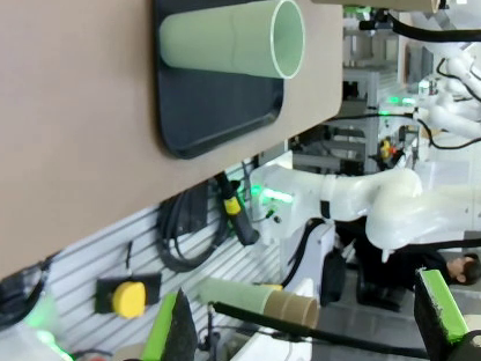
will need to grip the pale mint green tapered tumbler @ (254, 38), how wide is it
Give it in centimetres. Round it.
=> Approximately 7 cm.
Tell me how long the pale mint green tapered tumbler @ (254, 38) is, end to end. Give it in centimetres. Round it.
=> It measures roughly 17 cm.
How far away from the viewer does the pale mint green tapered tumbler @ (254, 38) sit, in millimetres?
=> Depth: 415 mm.
